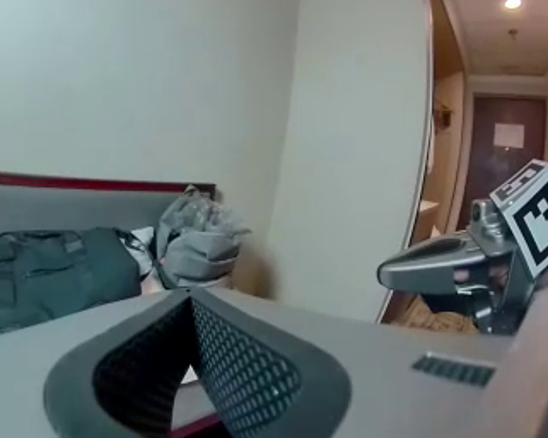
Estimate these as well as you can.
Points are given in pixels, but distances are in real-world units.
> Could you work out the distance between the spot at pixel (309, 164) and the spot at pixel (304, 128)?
0.19 m
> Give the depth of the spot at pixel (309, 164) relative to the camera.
1.30 m
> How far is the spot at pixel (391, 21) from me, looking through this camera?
0.95 m
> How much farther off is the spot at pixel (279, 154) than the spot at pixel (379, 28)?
0.38 m
